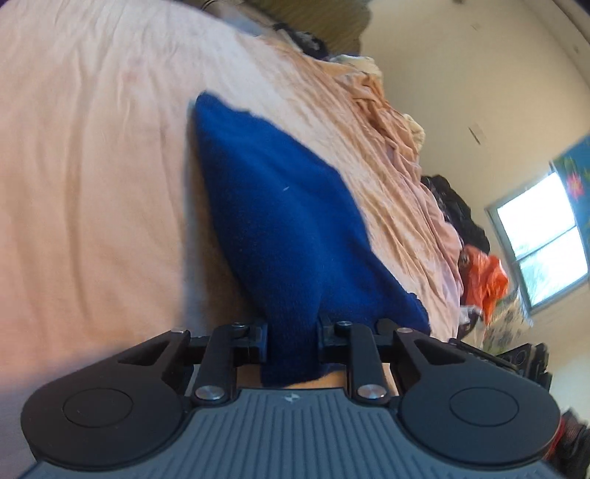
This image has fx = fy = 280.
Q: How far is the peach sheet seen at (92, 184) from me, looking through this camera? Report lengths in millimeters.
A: 139 mm
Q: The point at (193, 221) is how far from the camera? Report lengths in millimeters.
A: 190 mm
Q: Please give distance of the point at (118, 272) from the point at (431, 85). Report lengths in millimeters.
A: 2599 mm
